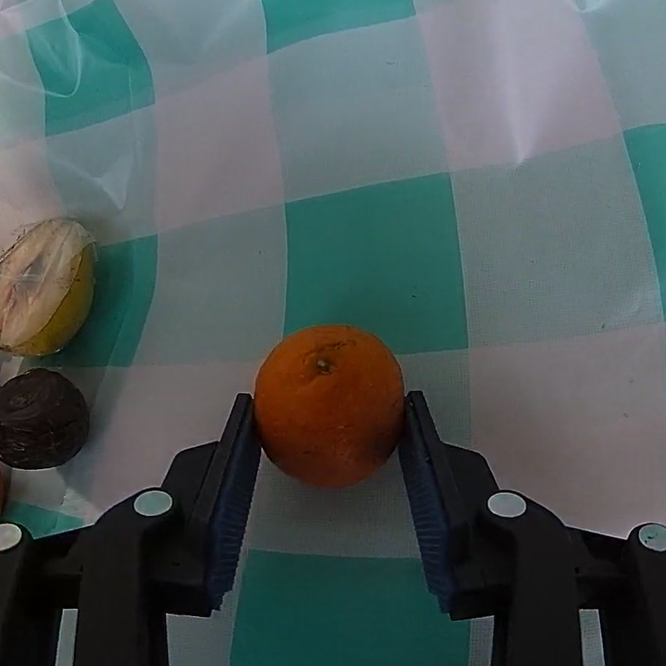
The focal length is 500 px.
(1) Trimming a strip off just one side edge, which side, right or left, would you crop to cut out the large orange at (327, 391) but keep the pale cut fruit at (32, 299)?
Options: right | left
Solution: right
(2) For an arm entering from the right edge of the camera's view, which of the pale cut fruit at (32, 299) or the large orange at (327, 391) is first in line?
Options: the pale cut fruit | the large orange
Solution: the large orange
